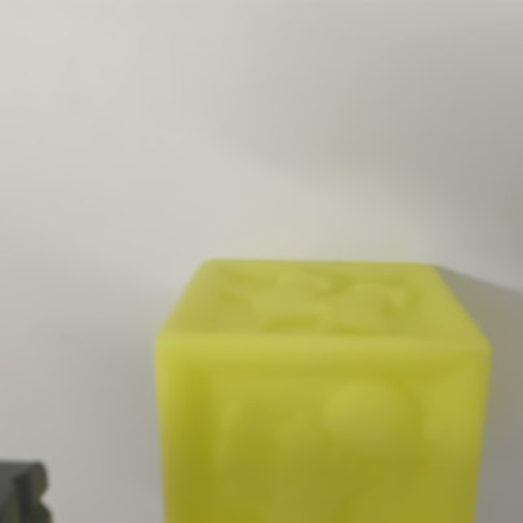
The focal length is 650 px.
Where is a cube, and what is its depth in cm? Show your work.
Location: (322, 386)
Opposite edges: (162, 440), (481, 440)
Span in the image = 481 - 162 = 319 px
Actual span ≈ 5.6 cm
Depth = focal length * actual span / span in the image = 650 * 5.6 / 319 = 11.4 cm
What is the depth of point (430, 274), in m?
0.146
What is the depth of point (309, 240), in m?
0.151
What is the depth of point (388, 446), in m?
0.114
